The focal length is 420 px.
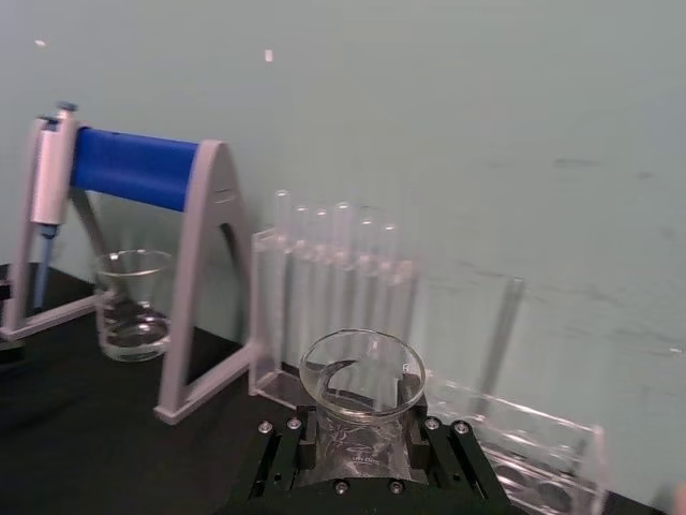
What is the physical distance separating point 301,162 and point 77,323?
0.40 meters

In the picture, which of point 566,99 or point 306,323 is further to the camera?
point 306,323

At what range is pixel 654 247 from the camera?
32.3 centimetres

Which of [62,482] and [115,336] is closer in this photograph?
[62,482]

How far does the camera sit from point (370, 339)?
0.547 feet

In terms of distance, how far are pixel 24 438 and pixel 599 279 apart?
0.53 m

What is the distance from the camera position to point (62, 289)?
678mm

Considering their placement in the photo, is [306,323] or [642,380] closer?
[642,380]

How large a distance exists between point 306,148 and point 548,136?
0.23m

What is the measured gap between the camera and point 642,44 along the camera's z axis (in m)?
0.30

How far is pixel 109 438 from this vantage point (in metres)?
0.39

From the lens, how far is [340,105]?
41.9cm

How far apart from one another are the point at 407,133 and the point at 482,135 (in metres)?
0.07

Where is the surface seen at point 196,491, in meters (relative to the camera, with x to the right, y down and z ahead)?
(-0.119, 0.194, 0.346)

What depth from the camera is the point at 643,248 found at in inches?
12.84

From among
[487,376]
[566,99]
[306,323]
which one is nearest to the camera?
[566,99]

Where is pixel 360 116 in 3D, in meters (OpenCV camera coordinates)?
(0.020, -0.138, 0.411)

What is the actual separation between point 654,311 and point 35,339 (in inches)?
26.62

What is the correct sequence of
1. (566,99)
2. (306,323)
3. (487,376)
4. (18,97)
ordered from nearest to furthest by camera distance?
(566,99)
(487,376)
(306,323)
(18,97)

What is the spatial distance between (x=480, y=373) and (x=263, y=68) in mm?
390

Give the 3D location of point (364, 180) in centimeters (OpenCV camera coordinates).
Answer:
(2.5, -7.8, 42.6)

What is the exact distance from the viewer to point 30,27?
62.8cm

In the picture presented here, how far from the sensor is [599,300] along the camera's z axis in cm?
35.1
